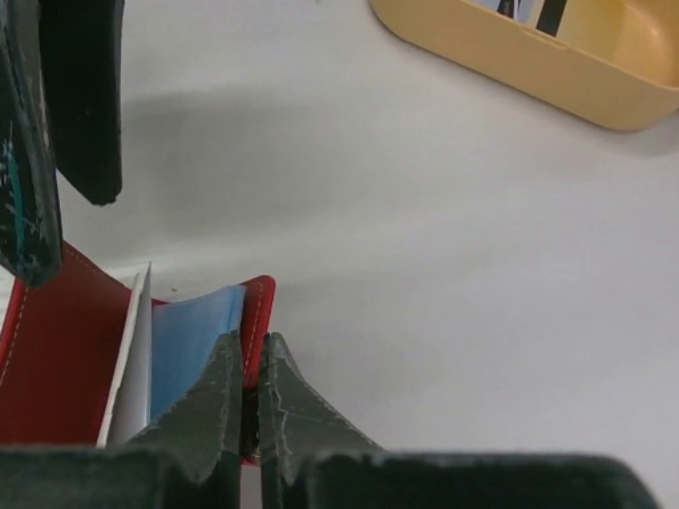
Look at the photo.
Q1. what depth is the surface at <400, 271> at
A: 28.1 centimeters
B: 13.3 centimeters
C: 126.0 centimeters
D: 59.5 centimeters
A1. A: 28.1 centimeters

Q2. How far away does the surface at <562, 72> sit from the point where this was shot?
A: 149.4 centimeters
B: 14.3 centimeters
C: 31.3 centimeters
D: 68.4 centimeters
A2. C: 31.3 centimeters

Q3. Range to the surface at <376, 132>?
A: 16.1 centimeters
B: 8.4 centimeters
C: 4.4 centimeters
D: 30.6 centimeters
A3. D: 30.6 centimeters

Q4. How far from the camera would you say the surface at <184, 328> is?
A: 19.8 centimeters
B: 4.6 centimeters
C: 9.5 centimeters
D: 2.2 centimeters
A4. A: 19.8 centimeters

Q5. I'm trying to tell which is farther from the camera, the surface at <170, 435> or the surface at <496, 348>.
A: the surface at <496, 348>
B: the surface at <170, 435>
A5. A: the surface at <496, 348>

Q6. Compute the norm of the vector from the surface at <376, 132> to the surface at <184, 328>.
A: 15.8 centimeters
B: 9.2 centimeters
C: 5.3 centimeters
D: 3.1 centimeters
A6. A: 15.8 centimeters

